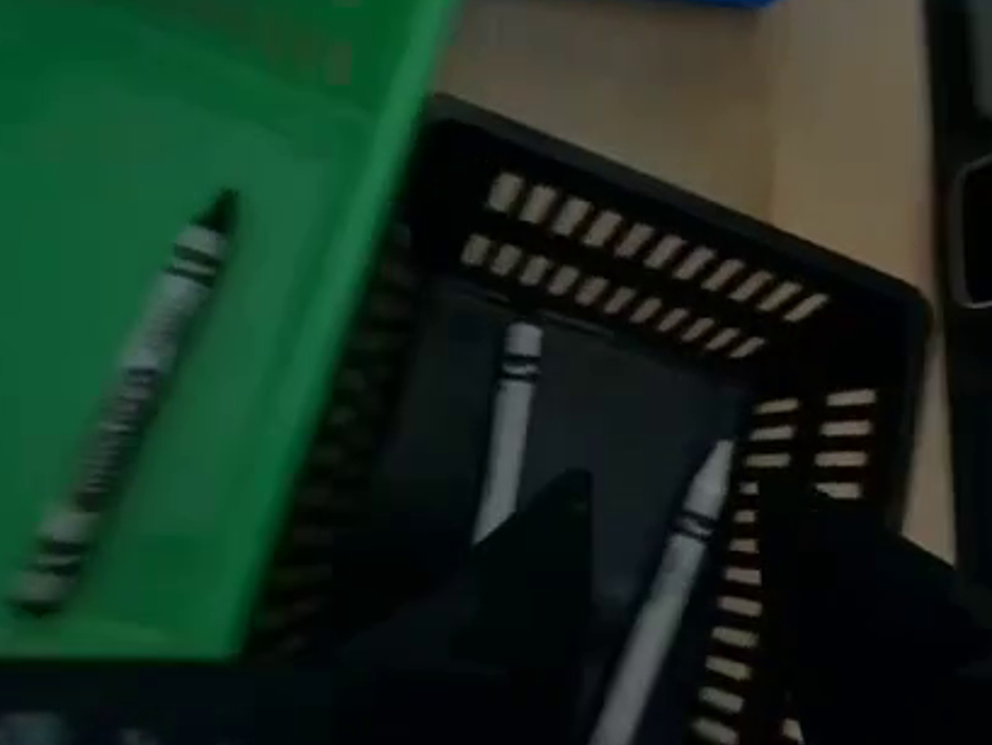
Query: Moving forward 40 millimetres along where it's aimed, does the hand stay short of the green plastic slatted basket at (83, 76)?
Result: Yes
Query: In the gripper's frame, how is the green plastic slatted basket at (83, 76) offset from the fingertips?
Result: Left by 121 millimetres / up by 58 millimetres / forward by 79 millimetres
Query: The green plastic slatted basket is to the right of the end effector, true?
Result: No
